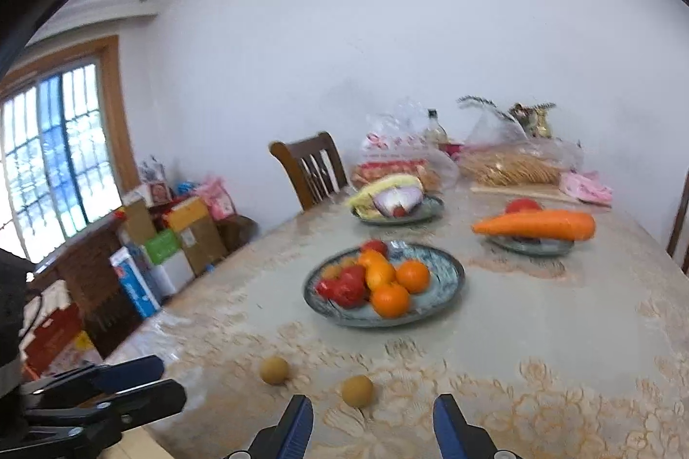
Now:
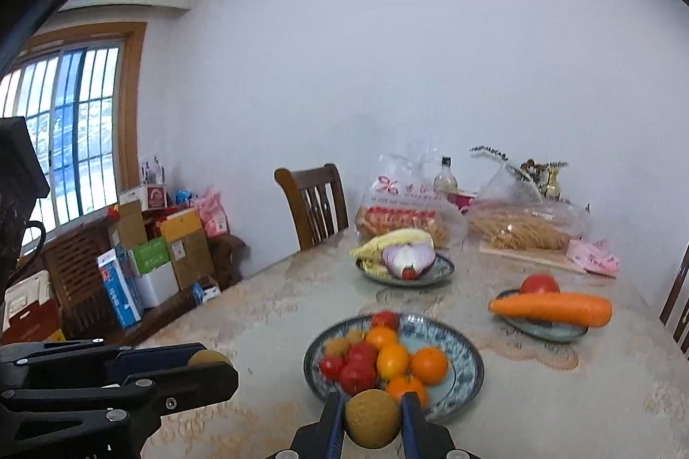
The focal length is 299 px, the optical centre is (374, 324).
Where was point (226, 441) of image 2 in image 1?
[239, 361]
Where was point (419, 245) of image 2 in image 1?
[407, 187]
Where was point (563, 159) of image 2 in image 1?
[550, 102]
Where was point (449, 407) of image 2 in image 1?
[432, 308]
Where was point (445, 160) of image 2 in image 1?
[431, 113]
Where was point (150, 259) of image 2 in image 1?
[162, 250]
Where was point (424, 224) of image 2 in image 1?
[414, 171]
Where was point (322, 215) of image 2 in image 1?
[321, 180]
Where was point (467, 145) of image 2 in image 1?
[453, 97]
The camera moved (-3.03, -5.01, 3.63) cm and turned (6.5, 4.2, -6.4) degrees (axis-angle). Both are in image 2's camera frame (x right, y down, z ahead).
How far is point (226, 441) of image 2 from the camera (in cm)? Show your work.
Match in image 1: (239, 361)
Lens distortion: too large to triangulate
Estimated depth ≈ 21.6 cm
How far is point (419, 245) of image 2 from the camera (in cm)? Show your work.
Match in image 1: (407, 187)
Lens distortion: too large to triangulate
Estimated depth ≈ 48.6 cm
